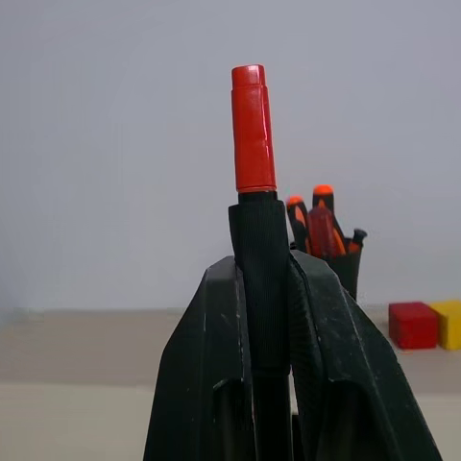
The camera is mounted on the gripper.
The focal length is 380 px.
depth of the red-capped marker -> 9.8 centimeters
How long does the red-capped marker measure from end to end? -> 3.4 centimeters
